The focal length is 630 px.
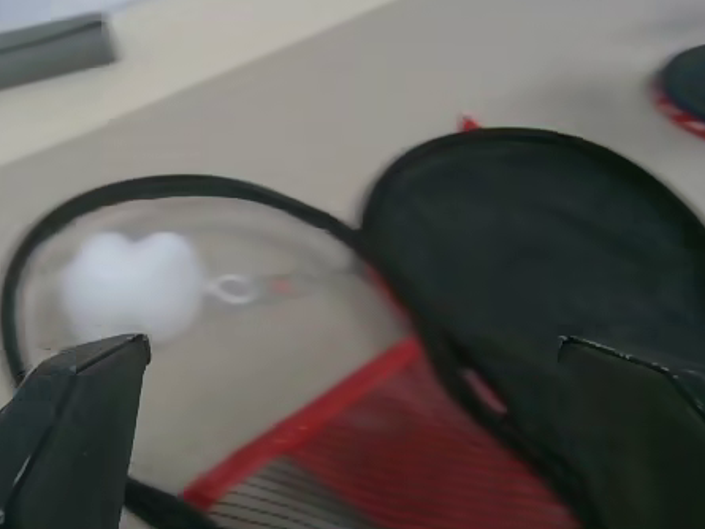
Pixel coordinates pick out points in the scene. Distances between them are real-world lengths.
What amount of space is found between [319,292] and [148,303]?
7.9cm

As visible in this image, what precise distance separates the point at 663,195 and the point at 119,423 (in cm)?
32.8

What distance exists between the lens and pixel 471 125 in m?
0.393

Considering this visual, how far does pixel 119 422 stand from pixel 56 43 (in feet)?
1.523

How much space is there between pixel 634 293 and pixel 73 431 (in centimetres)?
26.8

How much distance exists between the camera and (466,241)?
11.93 inches

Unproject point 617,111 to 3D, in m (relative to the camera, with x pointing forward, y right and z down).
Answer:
(0.423, 0.171, -0.099)

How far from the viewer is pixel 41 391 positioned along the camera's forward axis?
6.9cm

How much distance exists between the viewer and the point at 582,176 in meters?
0.349

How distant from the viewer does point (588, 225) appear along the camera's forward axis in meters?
0.322

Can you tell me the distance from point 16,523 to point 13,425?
0.012 metres

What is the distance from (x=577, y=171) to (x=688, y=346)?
123 mm

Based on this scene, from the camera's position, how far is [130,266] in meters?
0.235

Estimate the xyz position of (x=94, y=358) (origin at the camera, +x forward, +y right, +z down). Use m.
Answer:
(0.080, -0.034, 0.013)

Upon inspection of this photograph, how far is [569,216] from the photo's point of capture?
32.8 centimetres

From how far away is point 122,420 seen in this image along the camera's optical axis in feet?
0.280

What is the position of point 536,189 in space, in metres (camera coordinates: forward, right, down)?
(0.340, 0.097, -0.040)

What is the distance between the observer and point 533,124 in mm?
407
